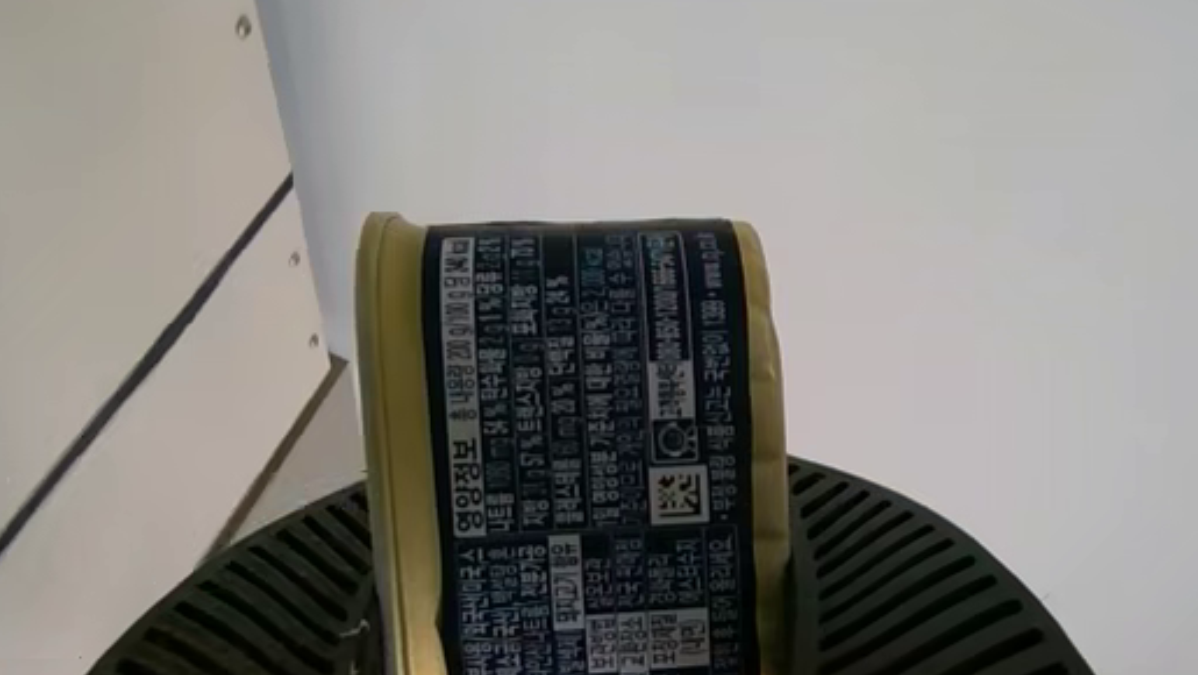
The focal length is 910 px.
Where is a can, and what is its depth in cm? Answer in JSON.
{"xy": [596, 569], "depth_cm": 10.3}
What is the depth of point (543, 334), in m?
0.10
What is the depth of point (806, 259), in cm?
68.1
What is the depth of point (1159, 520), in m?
0.78
